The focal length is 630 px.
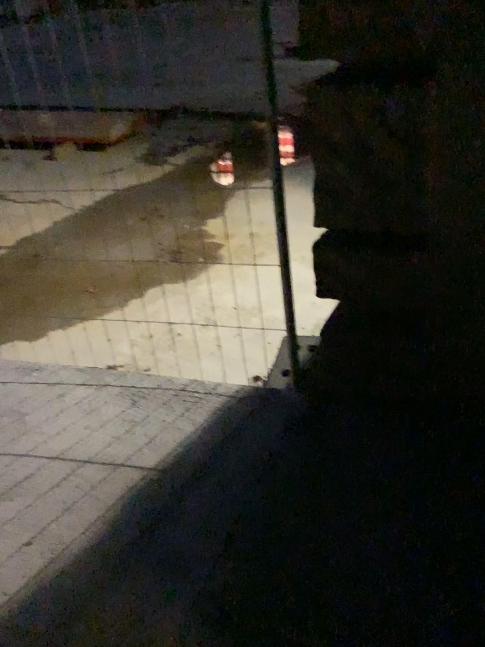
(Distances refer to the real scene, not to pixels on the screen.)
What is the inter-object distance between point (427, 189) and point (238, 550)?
1.18 meters

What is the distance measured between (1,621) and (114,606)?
308 millimetres

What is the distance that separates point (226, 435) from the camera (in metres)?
2.24

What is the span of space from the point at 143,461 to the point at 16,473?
462mm

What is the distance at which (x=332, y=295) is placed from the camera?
221cm

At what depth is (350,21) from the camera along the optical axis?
172 cm

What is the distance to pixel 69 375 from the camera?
8.99 feet

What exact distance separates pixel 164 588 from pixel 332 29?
1613 mm

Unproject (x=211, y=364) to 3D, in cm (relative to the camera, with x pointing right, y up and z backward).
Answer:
(-16, -21, -323)

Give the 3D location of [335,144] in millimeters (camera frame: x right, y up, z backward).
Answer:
(285, 544, -1915)

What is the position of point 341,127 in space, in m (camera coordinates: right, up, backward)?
(0.30, 0.59, -1.89)

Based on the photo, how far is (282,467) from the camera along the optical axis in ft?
6.75

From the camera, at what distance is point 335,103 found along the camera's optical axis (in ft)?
6.12

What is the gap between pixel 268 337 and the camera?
137 inches

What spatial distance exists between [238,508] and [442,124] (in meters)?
1.27

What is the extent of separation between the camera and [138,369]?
10.3ft

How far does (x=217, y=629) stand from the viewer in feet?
5.12

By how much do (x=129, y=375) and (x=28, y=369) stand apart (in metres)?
0.50
